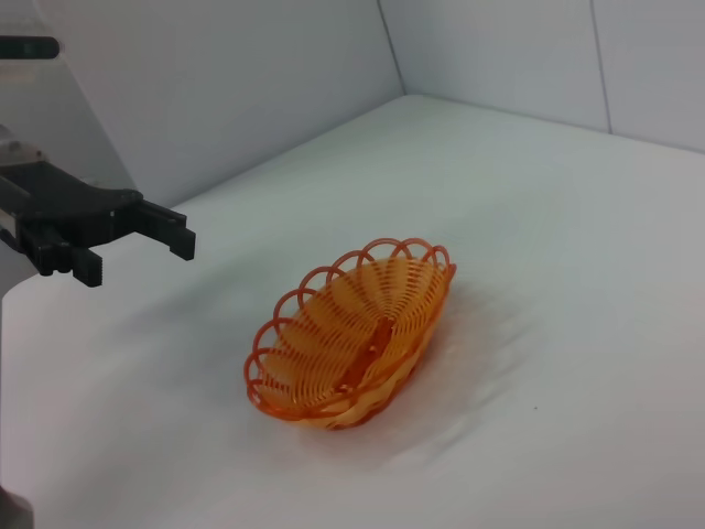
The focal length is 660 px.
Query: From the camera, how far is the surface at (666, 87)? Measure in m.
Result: Maybe 0.580 metres.
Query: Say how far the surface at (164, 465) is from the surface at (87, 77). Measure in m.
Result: Approximately 0.579 metres.
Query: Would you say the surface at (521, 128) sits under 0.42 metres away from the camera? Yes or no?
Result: no
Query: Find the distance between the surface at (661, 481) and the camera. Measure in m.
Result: Approximately 0.348 metres.
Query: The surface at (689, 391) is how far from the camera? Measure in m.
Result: Roughly 0.387 metres.
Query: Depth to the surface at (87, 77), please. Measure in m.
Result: 0.869 metres from the camera.
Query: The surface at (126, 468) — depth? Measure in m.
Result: It's roughly 0.507 metres from the lens.
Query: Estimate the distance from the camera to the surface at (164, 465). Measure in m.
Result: 0.495 metres.
